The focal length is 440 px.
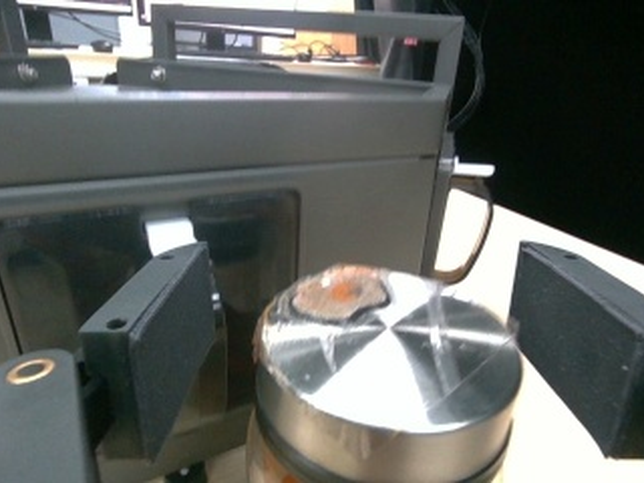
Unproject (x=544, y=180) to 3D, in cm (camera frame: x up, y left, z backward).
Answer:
(18.2, -65.7, -129.3)

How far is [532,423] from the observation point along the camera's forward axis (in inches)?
8.58

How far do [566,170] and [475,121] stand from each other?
34.8cm

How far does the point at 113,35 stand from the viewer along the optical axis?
1627 millimetres

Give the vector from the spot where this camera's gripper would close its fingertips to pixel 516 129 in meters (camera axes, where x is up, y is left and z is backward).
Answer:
(0.350, -0.587, -1.230)

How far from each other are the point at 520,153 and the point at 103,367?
1465 millimetres

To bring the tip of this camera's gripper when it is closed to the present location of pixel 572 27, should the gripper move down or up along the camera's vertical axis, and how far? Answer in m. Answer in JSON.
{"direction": "up", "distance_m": 0.573}

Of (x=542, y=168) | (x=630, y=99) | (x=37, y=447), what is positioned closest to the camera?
(x=37, y=447)

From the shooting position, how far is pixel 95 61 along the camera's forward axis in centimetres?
123.7

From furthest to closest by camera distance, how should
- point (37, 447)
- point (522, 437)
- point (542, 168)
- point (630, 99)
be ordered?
point (542, 168)
point (630, 99)
point (522, 437)
point (37, 447)

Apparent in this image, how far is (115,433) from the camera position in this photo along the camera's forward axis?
0.064m

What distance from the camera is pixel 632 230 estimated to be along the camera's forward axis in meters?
1.102

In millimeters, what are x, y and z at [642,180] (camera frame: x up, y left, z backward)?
(150, -783, -1065)

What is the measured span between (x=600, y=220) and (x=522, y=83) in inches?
18.06

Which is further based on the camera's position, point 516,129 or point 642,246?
point 516,129

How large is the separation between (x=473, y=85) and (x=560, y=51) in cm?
26.7

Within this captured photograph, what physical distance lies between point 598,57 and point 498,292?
42.51 inches

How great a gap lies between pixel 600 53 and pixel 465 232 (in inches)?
37.98

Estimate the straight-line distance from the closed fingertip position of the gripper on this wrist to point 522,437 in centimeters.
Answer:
15.8

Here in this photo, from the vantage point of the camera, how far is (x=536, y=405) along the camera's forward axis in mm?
230

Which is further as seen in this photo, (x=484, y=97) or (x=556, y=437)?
(x=484, y=97)

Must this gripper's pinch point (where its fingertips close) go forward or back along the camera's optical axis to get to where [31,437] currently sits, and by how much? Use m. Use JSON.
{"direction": "back", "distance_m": 0.066}

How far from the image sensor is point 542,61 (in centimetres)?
123.8

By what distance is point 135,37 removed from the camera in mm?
1620

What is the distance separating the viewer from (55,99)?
101mm

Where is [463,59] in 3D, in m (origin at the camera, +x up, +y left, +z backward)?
(0.588, -0.457, -1.407)
